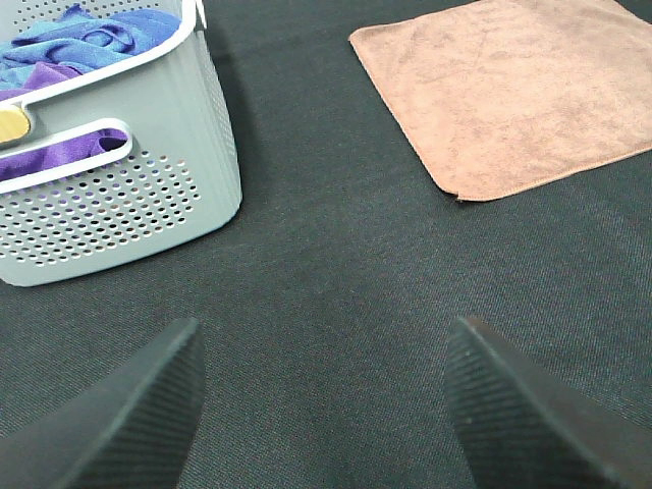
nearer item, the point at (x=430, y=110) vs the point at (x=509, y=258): The point at (x=509, y=258)
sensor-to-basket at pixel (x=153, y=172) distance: 0.384 m
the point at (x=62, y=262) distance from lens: 0.426 m
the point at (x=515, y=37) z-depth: 0.618 m
